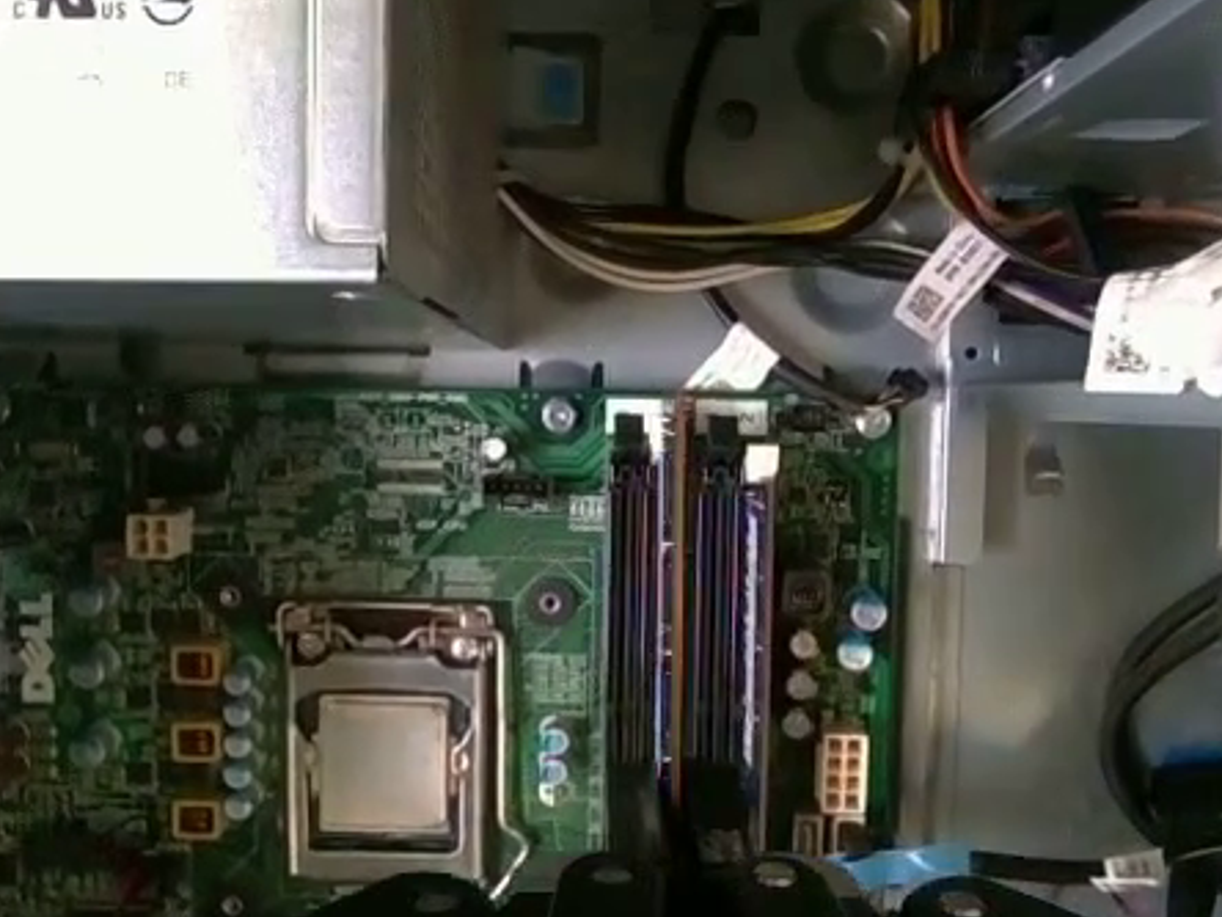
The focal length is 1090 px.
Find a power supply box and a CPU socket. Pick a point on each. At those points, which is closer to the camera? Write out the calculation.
Power supply box: at (61, 56), depth ≈ 10.7 cm
CPU socket: at (397, 681), depth ≈ 25.2 cm
Comparison: 10.7 < 25.2
Closer: power supply box
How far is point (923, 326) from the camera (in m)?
0.228
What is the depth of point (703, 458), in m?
0.239
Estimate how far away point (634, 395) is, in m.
0.253
